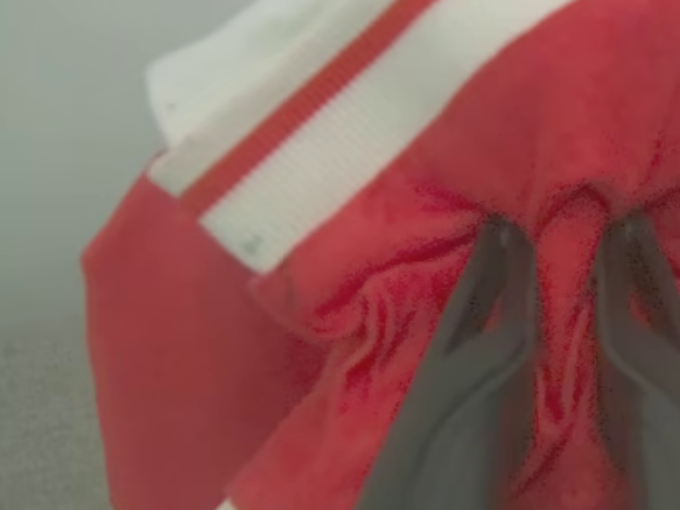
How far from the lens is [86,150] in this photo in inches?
20.20

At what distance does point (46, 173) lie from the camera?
516mm

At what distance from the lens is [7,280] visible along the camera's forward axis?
0.547 meters

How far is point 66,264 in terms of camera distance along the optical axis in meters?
0.551
